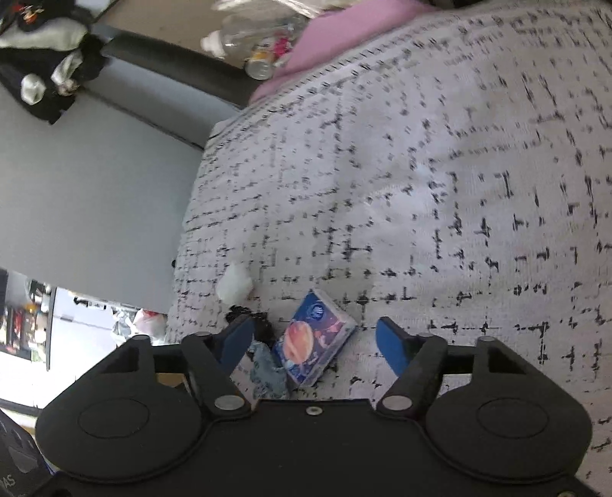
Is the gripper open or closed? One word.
Open
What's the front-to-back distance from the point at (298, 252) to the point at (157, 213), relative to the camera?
Close to 97.6 centimeters.
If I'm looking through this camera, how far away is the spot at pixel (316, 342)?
21.5 centimeters from the camera.
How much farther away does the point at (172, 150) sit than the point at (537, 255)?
Something like 118.4 centimeters.
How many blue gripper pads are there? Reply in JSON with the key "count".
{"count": 2}
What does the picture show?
A black gripper is over a white cloth with dark dashed markings, with a small colourful box, a white lump and some dark and blue-grey material near its fingers.
